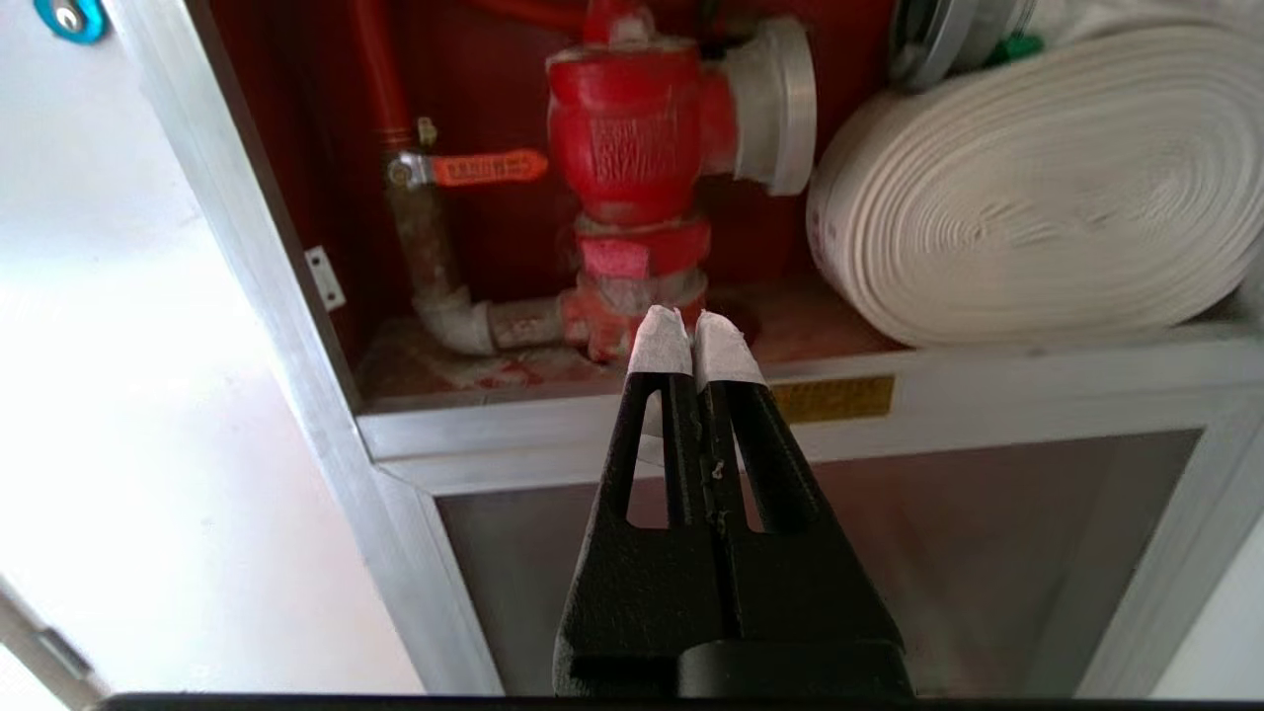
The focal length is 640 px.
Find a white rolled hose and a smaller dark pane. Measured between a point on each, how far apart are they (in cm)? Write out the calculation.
White rolled hose: pixel (1027, 198), depth ≈ 39.8 cm
Smaller dark pane: pixel (889, 553), depth ≈ 50.9 cm
Difference in the image plane ≈ 25.8 cm
Depth difference = 50.9 - 39.8 = 11.1 cm
Straight-line distance = sqrt(difference in the image plane^2 + depth difference^2) = sqrt(25.8^2 + 11.1^2) = 28.1 cm
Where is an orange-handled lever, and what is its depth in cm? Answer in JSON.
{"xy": [484, 168], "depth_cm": 39.1}
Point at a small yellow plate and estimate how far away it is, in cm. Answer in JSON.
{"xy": [834, 398], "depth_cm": 42.2}
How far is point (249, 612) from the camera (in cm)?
87.1
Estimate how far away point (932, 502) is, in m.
0.478
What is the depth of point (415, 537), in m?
0.489
